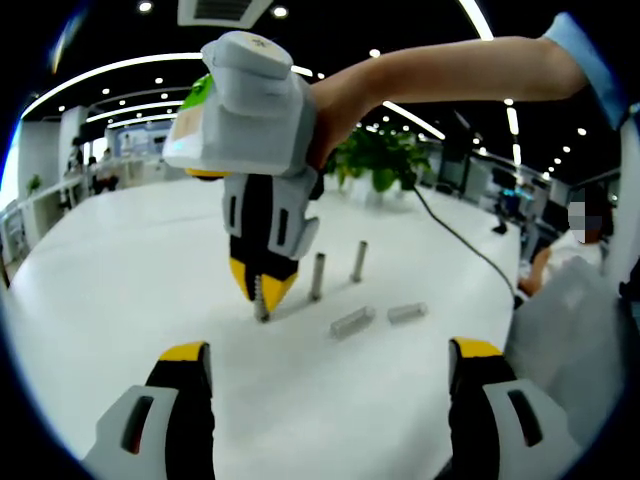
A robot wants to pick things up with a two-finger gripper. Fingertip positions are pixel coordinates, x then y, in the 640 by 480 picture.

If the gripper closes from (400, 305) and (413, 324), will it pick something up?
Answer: Yes

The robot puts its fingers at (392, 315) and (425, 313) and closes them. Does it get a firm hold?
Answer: No

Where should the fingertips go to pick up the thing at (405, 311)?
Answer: [[401, 305], [415, 324]]

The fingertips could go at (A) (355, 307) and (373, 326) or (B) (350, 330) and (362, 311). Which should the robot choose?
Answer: A

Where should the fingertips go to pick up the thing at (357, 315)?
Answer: [[343, 312], [366, 331]]

